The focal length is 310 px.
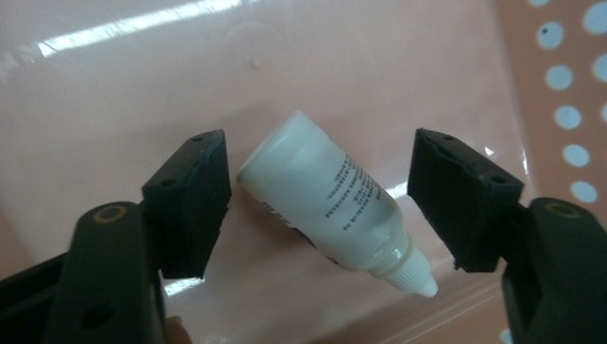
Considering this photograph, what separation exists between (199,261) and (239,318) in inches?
2.47

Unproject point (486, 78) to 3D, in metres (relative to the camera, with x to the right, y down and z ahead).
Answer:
(0.075, -0.039, 0.128)

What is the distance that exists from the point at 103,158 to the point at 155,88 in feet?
0.101

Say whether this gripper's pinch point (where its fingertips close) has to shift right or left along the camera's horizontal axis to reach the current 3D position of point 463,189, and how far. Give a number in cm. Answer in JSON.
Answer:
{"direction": "right", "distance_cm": 3.8}

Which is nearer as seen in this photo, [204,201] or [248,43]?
[204,201]

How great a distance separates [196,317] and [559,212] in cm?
12.6

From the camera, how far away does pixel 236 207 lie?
0.122 metres

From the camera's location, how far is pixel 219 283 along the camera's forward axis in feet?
0.411

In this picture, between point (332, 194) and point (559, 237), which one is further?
point (332, 194)

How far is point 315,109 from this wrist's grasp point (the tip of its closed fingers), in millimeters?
23

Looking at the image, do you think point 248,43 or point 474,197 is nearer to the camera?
point 474,197

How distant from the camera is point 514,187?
0.072 metres

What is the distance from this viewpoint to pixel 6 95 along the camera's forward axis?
0.101 meters

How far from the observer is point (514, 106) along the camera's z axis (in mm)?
131

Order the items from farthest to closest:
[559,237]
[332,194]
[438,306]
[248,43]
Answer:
[438,306] → [248,43] → [332,194] → [559,237]

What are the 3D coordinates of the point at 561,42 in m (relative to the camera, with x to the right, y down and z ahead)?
(0.088, -0.044, 0.105)

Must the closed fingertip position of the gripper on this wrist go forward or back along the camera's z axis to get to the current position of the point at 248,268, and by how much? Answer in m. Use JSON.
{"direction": "forward", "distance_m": 0.019}

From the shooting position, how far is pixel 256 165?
8.8 cm

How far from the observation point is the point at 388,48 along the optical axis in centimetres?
12.1

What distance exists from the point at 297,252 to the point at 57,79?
0.346ft

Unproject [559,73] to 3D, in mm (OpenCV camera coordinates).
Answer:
(91, -35, 110)

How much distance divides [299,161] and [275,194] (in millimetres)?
12

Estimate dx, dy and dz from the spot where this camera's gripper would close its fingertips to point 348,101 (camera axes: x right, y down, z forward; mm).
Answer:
(13, -23, 14)

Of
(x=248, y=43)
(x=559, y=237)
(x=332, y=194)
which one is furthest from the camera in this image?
(x=248, y=43)

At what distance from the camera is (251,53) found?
113mm

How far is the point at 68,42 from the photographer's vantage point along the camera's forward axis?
102mm

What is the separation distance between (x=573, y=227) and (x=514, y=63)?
84 mm
